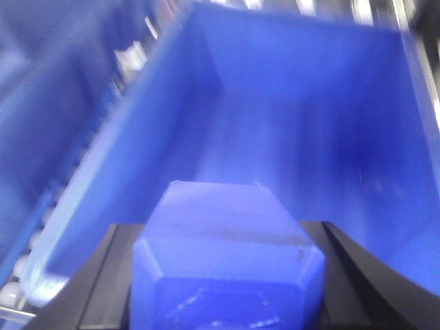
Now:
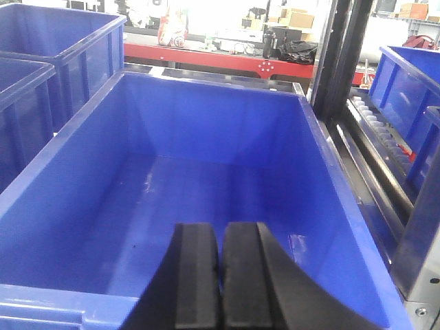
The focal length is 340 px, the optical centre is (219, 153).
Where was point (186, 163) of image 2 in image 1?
[256, 100]
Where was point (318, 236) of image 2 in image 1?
[403, 220]
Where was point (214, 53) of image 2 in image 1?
out of view
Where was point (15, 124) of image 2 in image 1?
[83, 68]
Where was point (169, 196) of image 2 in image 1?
[238, 140]
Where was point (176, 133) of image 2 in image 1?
[246, 66]
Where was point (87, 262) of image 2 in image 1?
hidden
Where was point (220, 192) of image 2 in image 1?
[291, 138]
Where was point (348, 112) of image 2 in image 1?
out of view
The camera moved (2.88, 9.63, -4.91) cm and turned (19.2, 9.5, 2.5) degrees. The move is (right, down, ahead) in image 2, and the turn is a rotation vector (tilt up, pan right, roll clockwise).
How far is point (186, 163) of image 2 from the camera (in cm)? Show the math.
In image 1: (256, 100)
Lens distortion: small
Corrected for the turn = (256, 100) rotated by (-19.2, -9.5, -2.5) degrees = (199, 215)
Parallax in y = 215 − 163 = 52 px
Pixels from centre = 215 − 153 = 62 px
Depth = (focal length × move down − pixels from centre × move ahead) / parallax = (340 × 9.63 − 62 × (-4.91)) / 52 = (3274.2 − (-304.42)) / 52 = 3578.62 / 52 = 68.8 cm
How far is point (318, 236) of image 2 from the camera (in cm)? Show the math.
In image 1: (403, 220)
Lens distortion: small
Corrected for the turn = (403, 220) rotated by (-19.2, -9.5, -2.5) degrees = (358, 333)
Parallax in y = 333 − 236 = 97 px
Pixels from centre = 333 − 153 = 180 px
Depth = (focal length × move down − pixels from centre × move ahead) / parallax = (340 × 9.63 − 180 × (-4.91)) / 97 = (3274.2 − (-883.8)) / 97 = 4158 / 97 = 42.9 cm
